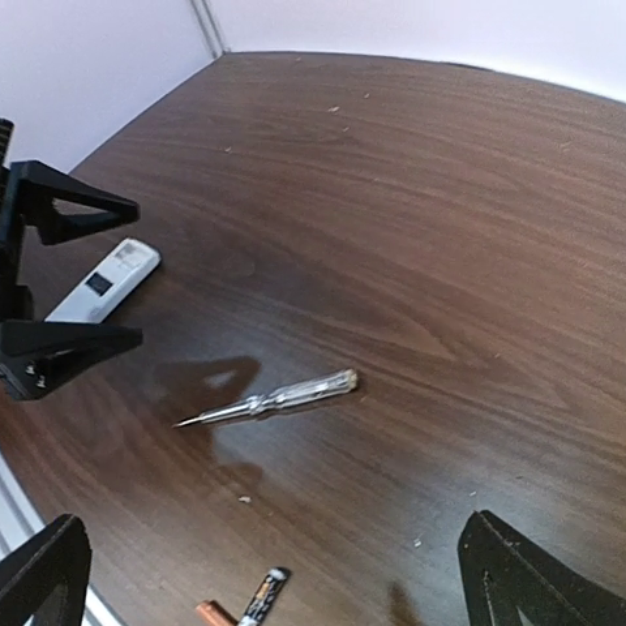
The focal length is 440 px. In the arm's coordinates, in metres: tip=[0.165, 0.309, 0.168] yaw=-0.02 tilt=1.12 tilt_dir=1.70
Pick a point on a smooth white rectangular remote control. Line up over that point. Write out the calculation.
Smooth white rectangular remote control: at (98, 294)
Going straight down, the gripper lands at: (362, 582)
Offset right in the image ≈ -0.208 m
Offset up in the image ≈ 0.246 m
Image right, in the arm's axes = (cos(yaw), sin(yaw)) = (cos(-0.02), sin(-0.02)) = (1.000, -0.020)
Image up, in the arm's axes = (-sin(yaw), cos(yaw)) = (0.020, 1.000)
Move = offset right * image right + offset up * image up = -0.208 * (1.000, -0.020) + 0.246 * (0.020, 1.000) = (-0.203, 0.250) m
Goal = tip + move = (0.165, 0.309) + (-0.203, 0.250) = (-0.038, 0.559) m
Distance to move = sqrt((-0.203)^2 + 0.250^2) = 0.322 m
Lined up already (within 0.02 m)? 0.322 >= 0.02, so no
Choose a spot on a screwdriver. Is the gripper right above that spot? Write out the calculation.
Screwdriver: at (338, 384)
Going straight down, the gripper lands at: (362, 582)
Offset right in the image ≈ -0.003 m
Offset up in the image ≈ 0.128 m
Image right, in the arm's axes = (cos(yaw), sin(yaw)) = (cos(-0.02), sin(-0.02)) = (1.000, -0.020)
Image up, in the arm's axes = (-sin(yaw), cos(yaw)) = (0.020, 1.000)
Move = offset right * image right + offset up * image up = -0.003 * (1.000, -0.020) + 0.128 * (0.020, 1.000) = (0.000, 0.128) m
Goal = tip + move = (0.165, 0.309) + (0.000, 0.128) = (0.165, 0.437) m
Distance to move = sqrt(0.000^2 + 0.128^2) = 0.128 m
Lined up (within 0.02 m)? 0.128 >= 0.02, so no
